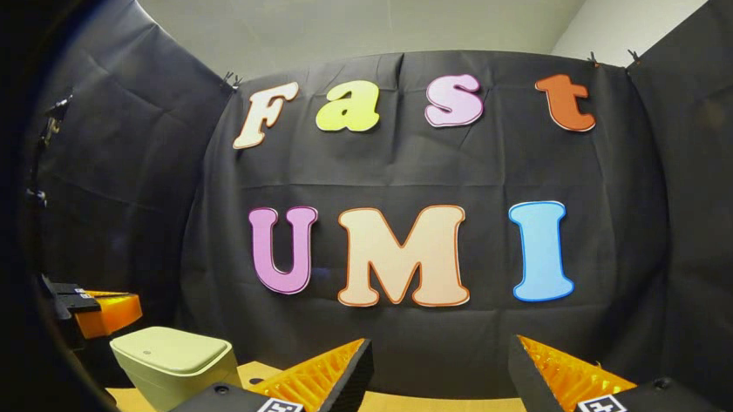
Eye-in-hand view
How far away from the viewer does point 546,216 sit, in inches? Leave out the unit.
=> 24.3
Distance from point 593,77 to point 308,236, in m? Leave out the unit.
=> 1.187
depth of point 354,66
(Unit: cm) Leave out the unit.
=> 106.9
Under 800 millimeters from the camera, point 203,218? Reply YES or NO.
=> NO.
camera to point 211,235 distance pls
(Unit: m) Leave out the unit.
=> 1.035
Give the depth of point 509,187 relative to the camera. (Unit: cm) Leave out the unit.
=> 68.3
